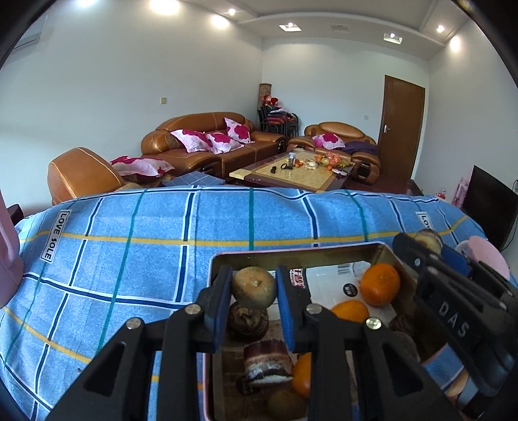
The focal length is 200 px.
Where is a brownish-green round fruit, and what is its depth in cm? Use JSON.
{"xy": [254, 288], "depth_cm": 10.1}
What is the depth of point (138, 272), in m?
0.193
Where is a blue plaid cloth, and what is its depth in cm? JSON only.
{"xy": [130, 253], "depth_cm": 20.4}
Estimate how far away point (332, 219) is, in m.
0.246
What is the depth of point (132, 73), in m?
1.453
